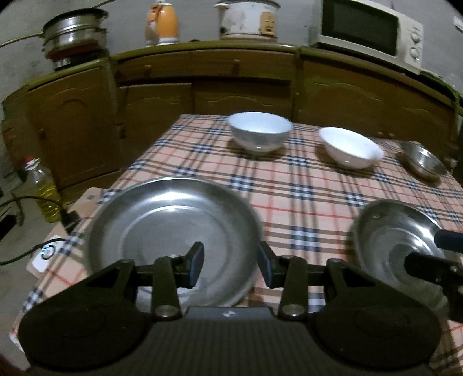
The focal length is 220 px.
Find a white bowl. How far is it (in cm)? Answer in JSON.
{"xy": [261, 135], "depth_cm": 36.6}
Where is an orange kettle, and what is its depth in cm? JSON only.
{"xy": [161, 30], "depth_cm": 69.8}
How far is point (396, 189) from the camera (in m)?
0.363
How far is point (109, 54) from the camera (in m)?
1.128
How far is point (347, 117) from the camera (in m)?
0.679
